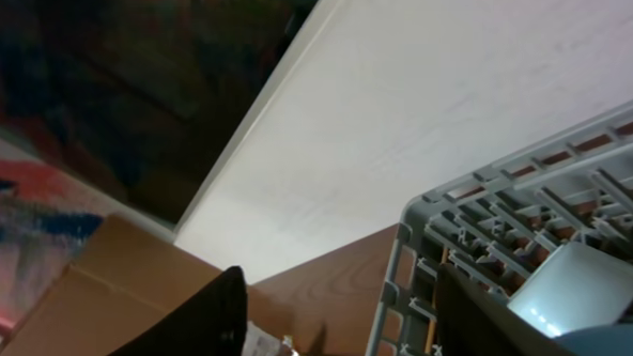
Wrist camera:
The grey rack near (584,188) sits 40.1 cm from the gripper's fingertips.
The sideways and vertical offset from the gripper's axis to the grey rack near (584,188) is 27.8 cm right and 11.0 cm down.
